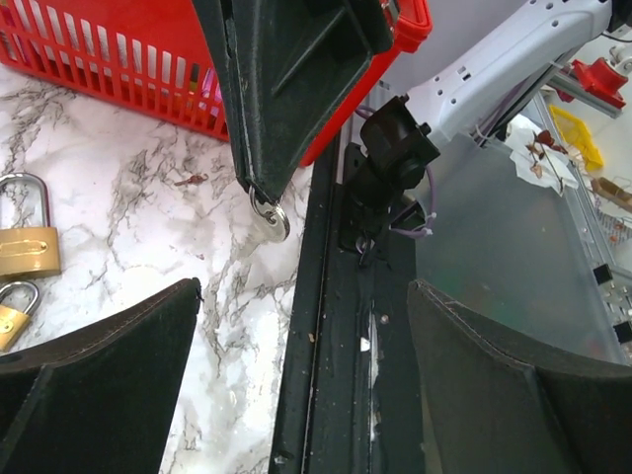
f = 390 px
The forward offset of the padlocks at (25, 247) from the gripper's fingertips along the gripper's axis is 12.8 centimeters.
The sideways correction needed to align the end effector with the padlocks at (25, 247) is 24.8 centimeters to the left.
